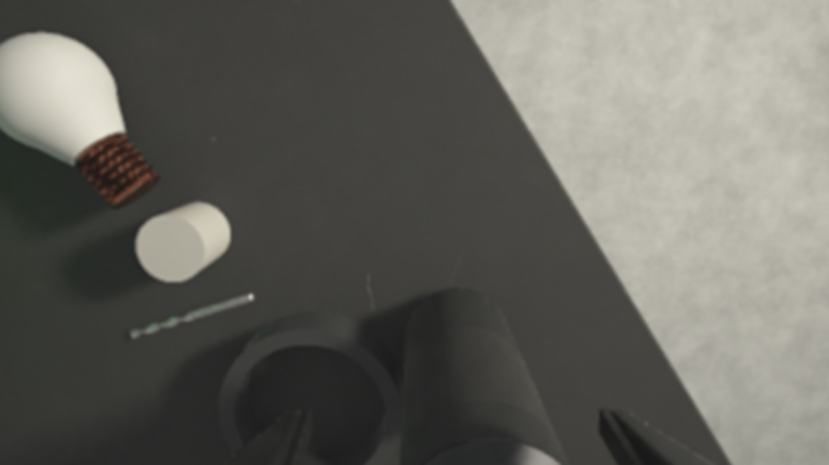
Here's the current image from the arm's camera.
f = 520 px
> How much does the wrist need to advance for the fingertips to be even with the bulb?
9.9cm.
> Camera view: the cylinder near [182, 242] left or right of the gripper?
Left.
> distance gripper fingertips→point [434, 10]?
18.5cm.
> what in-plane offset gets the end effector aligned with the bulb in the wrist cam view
15.4cm left; 7.5cm up.
